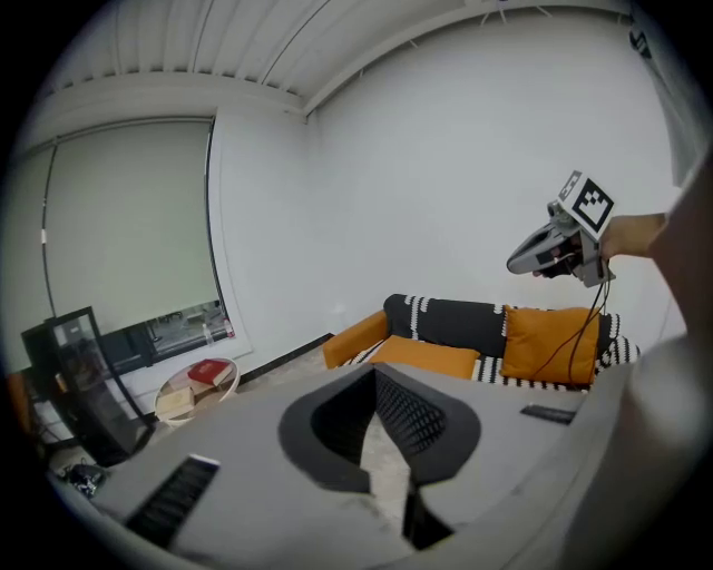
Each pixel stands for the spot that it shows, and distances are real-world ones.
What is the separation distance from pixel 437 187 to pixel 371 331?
1.05 meters

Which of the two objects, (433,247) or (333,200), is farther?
(333,200)

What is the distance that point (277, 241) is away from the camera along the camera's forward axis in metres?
1.40

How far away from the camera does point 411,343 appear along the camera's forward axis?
34.50 inches

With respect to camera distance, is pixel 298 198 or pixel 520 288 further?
pixel 298 198

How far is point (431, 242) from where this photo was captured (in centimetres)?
102.8

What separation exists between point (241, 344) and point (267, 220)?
1.10 metres

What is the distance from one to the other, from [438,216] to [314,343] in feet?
5.41

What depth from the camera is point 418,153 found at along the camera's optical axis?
943 mm

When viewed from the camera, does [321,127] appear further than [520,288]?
Yes

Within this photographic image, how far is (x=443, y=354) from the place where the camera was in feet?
2.39

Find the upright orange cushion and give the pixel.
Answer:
(552, 338)

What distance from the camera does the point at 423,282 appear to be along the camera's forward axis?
1.11 metres

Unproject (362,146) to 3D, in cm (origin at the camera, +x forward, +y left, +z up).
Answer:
(120.0, 2.0, 114.2)

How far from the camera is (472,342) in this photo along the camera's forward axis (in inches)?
33.94

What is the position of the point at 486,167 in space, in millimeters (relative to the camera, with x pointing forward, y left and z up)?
(715, -684, 640)

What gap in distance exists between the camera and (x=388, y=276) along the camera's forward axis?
1.29 metres

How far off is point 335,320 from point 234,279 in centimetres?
102.6
